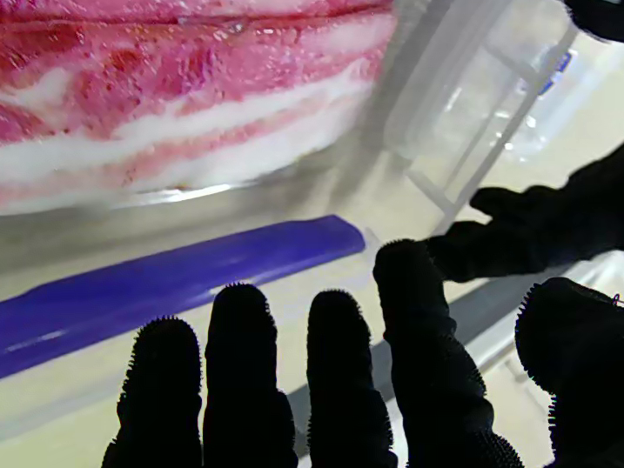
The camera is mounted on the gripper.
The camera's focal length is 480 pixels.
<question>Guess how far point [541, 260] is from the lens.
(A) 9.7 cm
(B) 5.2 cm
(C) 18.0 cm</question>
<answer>C</answer>
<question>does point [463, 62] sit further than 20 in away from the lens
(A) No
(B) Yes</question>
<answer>A</answer>
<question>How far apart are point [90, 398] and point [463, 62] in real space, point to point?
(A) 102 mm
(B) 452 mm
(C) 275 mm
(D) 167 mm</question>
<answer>C</answer>
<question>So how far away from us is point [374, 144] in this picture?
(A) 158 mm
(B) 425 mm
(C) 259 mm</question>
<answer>C</answer>
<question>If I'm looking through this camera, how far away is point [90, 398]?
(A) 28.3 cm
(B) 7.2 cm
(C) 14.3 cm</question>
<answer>A</answer>
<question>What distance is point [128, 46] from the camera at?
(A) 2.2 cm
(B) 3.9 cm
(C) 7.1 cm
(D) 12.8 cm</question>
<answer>D</answer>
